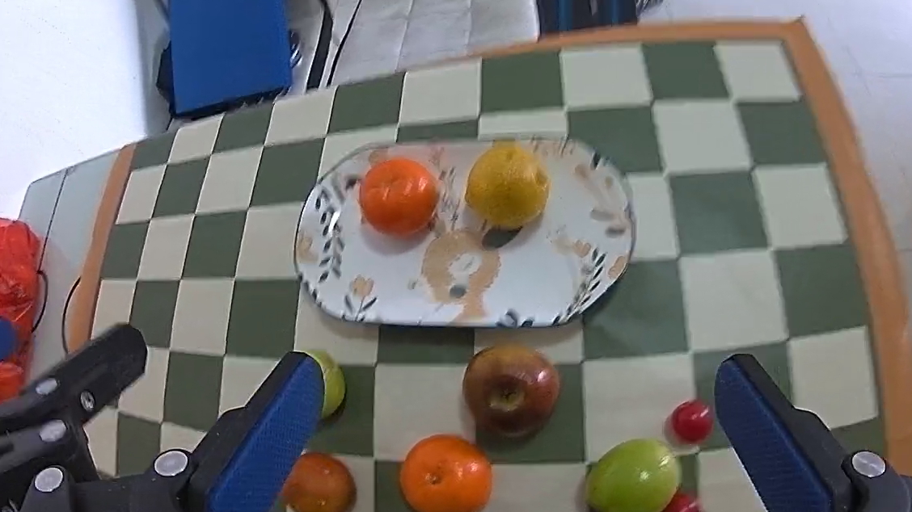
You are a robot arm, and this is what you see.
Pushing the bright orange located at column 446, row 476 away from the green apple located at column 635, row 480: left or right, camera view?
Left.
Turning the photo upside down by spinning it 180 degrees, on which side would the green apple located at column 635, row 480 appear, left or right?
Left.
